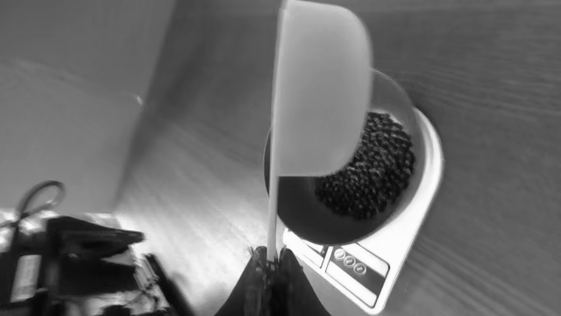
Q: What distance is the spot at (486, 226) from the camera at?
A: 10.0 in
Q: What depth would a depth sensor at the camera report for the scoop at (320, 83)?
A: 3.6 in
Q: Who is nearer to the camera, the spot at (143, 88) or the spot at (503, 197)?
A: the spot at (503, 197)
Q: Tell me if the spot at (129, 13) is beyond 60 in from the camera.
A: no
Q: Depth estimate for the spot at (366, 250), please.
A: 12.0 in
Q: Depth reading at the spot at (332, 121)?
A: 3.8 in
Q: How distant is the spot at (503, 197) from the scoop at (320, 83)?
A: 9.9 in
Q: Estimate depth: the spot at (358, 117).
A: 3.8 in
